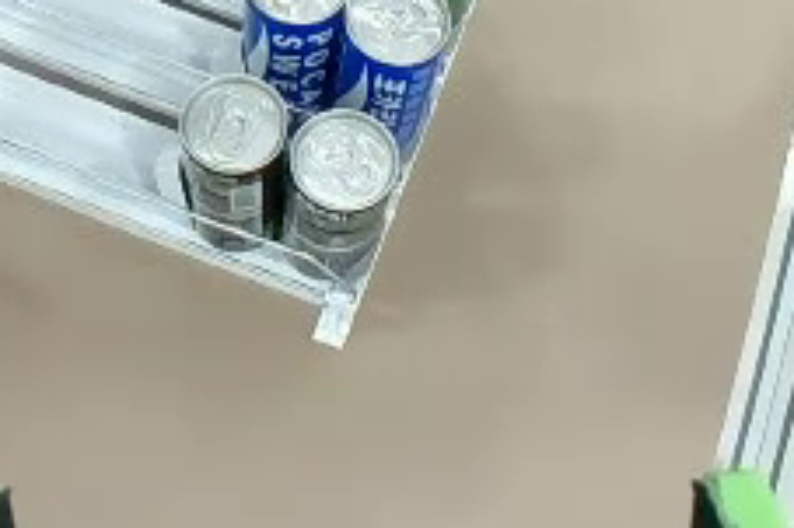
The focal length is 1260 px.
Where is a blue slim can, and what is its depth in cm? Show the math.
Pixel: (397, 15)
Endpoints: (344, 51), (440, 72)
Span in pixels = sqrt((440 - 344)^2 + (72 - 51)^2) = 98 px
Actual span ≈ 4.8 cm
Distance from the camera = focal length * actual span / span in pixels = 1260 * 4.8 / 98 = 61.7 cm
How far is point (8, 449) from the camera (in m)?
0.633
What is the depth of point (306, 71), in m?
0.641
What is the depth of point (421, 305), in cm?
69.2
